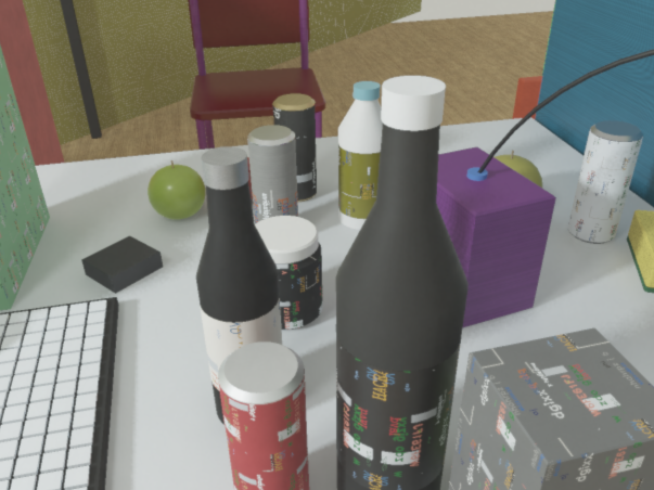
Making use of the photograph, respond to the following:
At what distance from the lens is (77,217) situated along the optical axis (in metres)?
0.811

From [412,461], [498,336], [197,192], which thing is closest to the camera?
[412,461]

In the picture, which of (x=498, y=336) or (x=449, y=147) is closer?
(x=498, y=336)

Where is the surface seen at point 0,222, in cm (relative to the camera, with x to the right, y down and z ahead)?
(-34.0, -2.3, 64.0)

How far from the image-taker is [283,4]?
2.204 metres

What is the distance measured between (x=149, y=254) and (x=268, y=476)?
0.366 meters

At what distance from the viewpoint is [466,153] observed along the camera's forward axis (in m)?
0.651

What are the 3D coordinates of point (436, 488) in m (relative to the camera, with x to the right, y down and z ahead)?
(0.075, 0.168, 0.432)

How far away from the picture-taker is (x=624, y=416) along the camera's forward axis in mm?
277

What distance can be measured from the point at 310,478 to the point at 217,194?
226 mm

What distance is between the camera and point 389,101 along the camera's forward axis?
298mm

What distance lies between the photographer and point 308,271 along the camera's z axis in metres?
0.581

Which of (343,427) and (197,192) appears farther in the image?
(197,192)

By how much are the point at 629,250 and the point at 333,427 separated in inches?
16.92

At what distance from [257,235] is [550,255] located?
1.368 ft

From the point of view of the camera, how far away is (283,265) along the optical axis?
571mm

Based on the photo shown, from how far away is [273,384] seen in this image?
0.366m
